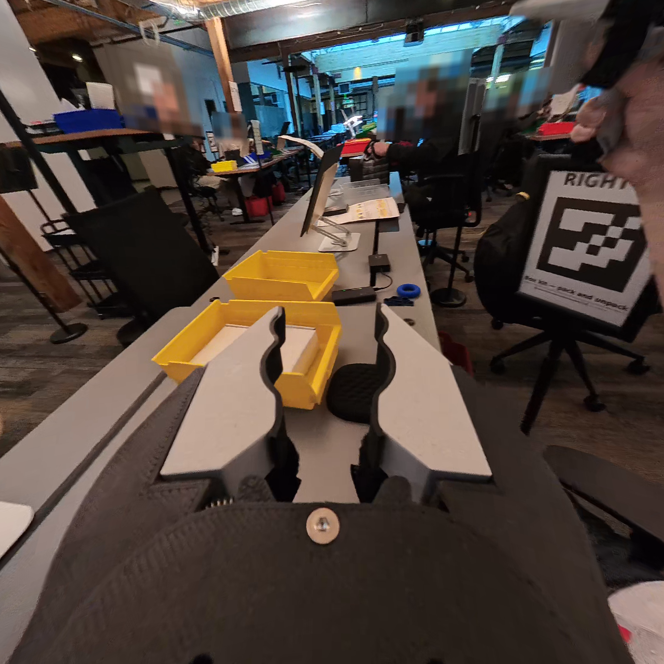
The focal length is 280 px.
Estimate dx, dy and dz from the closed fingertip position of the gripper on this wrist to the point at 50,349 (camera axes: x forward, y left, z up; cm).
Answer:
(188.1, 205.6, -14.2)

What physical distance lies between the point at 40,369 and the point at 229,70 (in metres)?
5.791

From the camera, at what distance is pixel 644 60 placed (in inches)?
8.41

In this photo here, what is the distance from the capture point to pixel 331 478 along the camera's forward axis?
392 millimetres

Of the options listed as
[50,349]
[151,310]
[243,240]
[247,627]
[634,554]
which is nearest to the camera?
[247,627]

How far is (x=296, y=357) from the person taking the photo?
1.711 ft

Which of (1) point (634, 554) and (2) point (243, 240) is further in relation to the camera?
(2) point (243, 240)

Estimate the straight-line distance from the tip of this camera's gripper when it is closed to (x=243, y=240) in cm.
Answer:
389.2

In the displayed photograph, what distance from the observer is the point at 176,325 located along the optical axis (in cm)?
76.8

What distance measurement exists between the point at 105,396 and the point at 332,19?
647.6cm

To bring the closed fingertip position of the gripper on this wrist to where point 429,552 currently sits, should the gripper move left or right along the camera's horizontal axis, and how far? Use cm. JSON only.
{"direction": "right", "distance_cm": 1.7}

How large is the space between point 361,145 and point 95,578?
4005 mm

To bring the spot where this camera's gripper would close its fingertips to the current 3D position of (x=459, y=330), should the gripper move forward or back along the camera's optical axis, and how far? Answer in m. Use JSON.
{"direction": "forward", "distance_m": 1.604}

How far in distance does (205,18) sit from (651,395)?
689.4cm

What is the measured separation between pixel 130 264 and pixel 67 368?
1.501 meters

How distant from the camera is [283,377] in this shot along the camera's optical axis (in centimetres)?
43.7

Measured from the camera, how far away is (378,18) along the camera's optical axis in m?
4.380

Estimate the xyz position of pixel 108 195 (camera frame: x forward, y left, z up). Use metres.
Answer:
(2.366, 1.896, 1.162)

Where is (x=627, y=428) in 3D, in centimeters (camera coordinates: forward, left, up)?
(115.4, -122.4, -39.9)

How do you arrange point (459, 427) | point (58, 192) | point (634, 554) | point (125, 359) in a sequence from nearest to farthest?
point (459, 427)
point (634, 554)
point (125, 359)
point (58, 192)

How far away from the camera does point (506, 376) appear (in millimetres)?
1429

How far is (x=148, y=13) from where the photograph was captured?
15.608 ft

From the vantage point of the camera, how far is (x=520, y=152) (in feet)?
12.280

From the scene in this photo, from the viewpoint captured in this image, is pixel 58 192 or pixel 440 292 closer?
pixel 58 192

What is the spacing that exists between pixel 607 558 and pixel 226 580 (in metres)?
0.606

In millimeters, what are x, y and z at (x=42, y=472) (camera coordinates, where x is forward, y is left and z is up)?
(443, 461, -223)

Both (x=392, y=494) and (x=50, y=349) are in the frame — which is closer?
(x=392, y=494)
